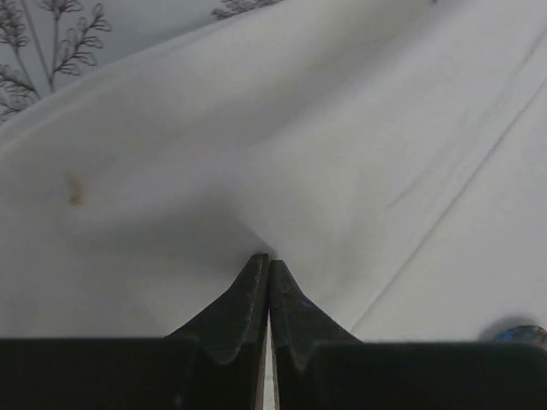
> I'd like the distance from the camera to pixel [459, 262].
The range from the camera to pixel [459, 262] is 17.7 centimeters.
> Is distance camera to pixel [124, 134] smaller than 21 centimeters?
yes
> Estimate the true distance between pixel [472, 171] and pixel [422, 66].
The real-world distance between pixel [472, 171] and pixel [422, 66] is approximately 4.8 centimeters.
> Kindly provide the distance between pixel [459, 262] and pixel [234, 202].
The straight-line distance between pixel [459, 262] and pixel [234, 202] is 10.0 centimeters.
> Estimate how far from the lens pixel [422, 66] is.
Pixel [422, 66] is at a depth of 14.5 centimeters.
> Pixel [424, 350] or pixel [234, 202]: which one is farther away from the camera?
When pixel [424, 350] and pixel [234, 202] are compared by camera distance, the farther is pixel [234, 202].
